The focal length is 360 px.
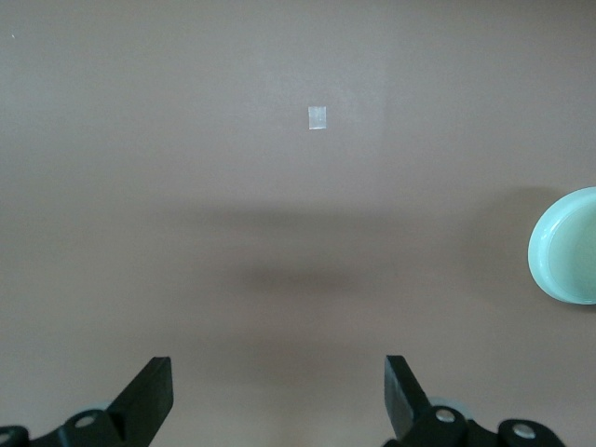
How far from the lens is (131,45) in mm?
485

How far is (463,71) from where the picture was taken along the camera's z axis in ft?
1.583

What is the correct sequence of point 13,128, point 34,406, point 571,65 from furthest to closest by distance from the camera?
point 34,406
point 13,128
point 571,65

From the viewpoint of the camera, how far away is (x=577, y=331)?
22.10 inches

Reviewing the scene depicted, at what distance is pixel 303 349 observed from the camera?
0.578m

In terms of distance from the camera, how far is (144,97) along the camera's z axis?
500 millimetres

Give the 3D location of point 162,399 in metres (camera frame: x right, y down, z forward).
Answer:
(-0.055, 0.068, 0.142)

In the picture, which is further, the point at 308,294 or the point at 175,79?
the point at 308,294

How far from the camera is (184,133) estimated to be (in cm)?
50.9

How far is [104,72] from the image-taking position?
0.494 m

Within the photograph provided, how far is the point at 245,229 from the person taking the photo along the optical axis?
1.762 feet

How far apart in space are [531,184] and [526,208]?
3.4cm

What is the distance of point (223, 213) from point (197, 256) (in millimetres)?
78

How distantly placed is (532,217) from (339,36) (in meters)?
0.377

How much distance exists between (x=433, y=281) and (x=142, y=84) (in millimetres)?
510

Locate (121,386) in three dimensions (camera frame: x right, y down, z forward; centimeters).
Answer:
(-30.1, 26.6, 60.1)

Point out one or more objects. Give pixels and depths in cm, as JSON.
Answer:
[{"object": "green plate", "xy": [568, 247], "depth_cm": 51.2}]

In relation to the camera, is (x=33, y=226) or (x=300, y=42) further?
(x=33, y=226)
